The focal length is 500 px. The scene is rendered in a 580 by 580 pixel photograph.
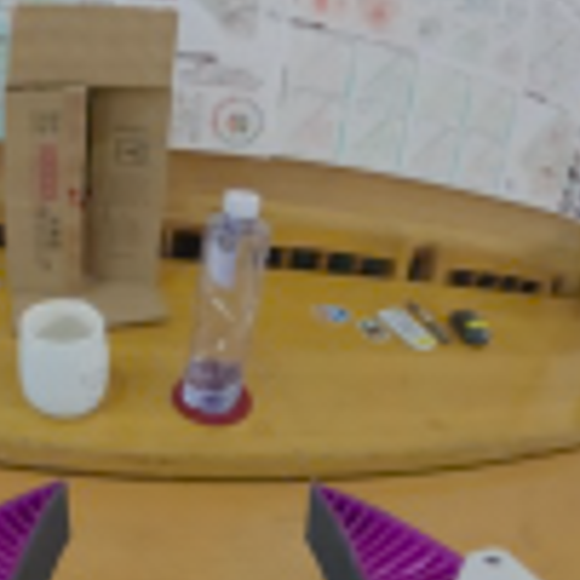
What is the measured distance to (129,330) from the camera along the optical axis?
0.636m

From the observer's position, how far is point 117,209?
2.214 feet

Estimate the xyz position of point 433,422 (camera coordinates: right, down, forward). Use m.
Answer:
(0.185, 0.161, 0.598)

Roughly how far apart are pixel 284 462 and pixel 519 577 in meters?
0.437

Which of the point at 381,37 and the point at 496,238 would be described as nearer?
the point at 381,37

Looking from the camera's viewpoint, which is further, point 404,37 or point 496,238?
point 496,238

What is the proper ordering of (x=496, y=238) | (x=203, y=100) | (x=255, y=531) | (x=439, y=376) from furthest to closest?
(x=496, y=238), (x=203, y=100), (x=439, y=376), (x=255, y=531)

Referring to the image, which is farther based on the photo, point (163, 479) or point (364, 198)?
point (364, 198)

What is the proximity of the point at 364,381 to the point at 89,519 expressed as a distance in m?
0.379

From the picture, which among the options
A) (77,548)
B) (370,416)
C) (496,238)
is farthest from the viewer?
(496,238)

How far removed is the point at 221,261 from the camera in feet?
1.470

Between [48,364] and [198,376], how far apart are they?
6.04 inches

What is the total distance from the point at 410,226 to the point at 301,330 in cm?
38.3

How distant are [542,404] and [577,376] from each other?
172mm

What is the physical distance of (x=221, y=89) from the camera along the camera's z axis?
0.767 m

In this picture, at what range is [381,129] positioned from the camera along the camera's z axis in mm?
867

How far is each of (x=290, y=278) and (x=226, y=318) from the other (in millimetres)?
416

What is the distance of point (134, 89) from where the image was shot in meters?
0.605

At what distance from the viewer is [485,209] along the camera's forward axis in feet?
3.303

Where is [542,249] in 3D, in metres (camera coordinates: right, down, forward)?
(0.618, -0.098, 1.097)

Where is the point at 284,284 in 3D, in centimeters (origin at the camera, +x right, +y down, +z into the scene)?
(-0.8, -1.0, 85.4)

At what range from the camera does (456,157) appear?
0.928 metres

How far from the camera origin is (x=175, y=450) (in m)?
0.468
